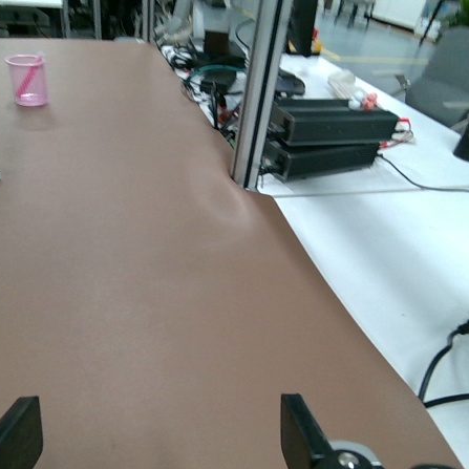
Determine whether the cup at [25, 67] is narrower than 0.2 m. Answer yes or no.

Yes

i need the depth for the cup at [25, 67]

The photo places the cup at [25, 67] at a depth of 0.942 m.

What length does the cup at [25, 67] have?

The estimated length of the cup at [25, 67] is 0.120 m.

